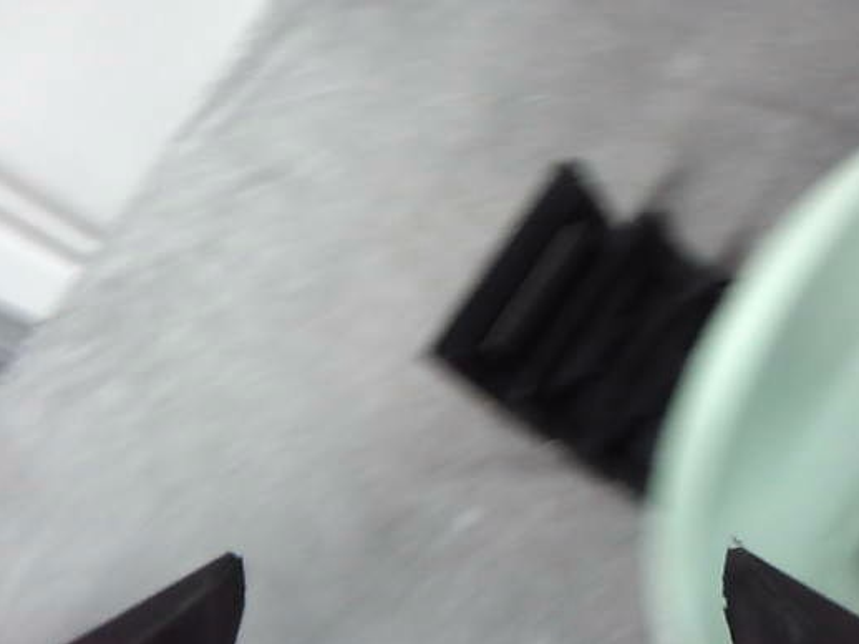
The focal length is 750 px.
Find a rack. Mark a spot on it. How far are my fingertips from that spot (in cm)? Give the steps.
Where the fingertips would meet: pixel (490, 575), depth ≈ 12.3 cm
Rack: pixel (571, 332), depth ≈ 36.2 cm
Ahead = object depth − fingertip depth = 36.2 − 12.3 = 23.9 cm
Right of the fingertips ≈ 4.1 cm
Down from the fingertips ≈ -6.0 cm
Distance = √(ahead² + right² + down²) = √(23.9² + 4.1² + (-6.0)²) = 25.0 cm
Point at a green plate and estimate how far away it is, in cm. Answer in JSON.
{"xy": [836, 432], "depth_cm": 23.0}
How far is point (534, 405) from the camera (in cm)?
36.3
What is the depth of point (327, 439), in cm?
47.4
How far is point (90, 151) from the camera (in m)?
1.29
